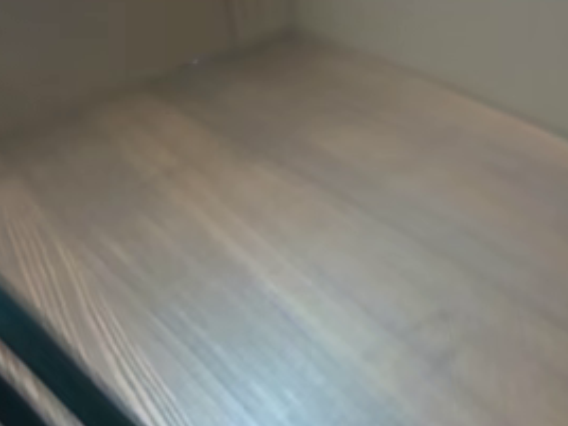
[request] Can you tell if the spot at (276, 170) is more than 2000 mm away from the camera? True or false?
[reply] False
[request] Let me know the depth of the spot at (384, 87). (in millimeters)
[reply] 908 mm
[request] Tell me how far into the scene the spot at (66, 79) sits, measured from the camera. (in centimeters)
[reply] 94.2 cm
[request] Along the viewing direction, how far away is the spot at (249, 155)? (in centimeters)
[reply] 80.5 cm
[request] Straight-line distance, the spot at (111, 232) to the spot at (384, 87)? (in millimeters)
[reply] 410 mm
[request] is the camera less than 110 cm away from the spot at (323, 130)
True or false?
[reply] True
